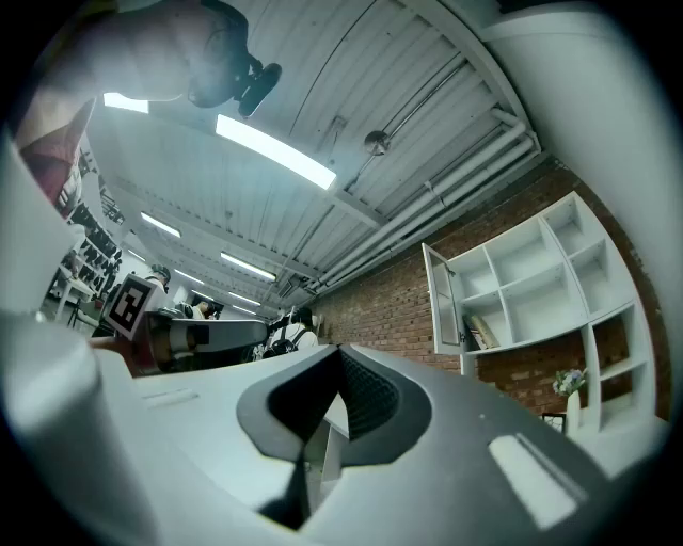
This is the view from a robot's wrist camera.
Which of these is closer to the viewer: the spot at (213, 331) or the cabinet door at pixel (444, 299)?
The spot at (213, 331).
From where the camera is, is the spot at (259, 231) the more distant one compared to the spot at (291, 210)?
Yep.
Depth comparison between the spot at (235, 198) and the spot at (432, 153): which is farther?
The spot at (235, 198).
